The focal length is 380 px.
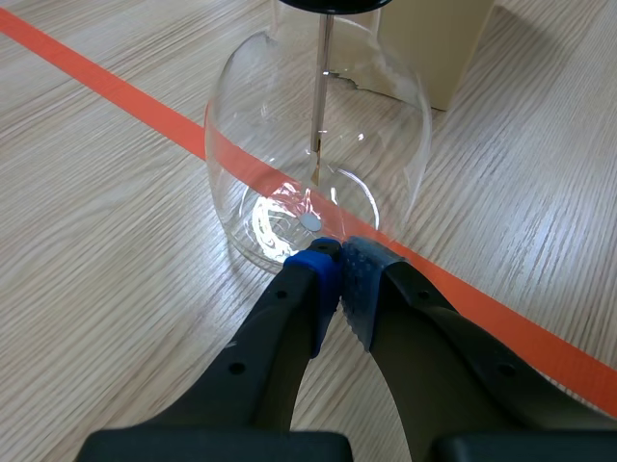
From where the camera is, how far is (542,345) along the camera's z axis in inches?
6.71

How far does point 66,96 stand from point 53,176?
0.074m

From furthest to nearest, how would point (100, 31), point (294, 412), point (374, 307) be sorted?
point (100, 31), point (294, 412), point (374, 307)

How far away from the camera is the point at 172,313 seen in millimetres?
175

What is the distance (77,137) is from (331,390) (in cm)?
21.4

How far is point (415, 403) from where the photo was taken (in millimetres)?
89

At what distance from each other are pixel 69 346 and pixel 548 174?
0.890 ft

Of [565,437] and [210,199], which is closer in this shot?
[565,437]

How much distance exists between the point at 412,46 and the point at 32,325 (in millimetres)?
254

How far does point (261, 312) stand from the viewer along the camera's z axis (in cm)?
8.5

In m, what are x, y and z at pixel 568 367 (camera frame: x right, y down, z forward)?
(0.113, 0.057, 0.165)

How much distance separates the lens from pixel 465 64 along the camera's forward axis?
0.745 ft

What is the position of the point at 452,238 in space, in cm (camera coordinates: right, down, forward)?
(7.5, 0.0, 20.1)

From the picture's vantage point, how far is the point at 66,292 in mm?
179

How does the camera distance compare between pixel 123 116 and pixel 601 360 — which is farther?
pixel 123 116

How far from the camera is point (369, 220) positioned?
0.200 metres

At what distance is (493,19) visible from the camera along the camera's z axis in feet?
1.061
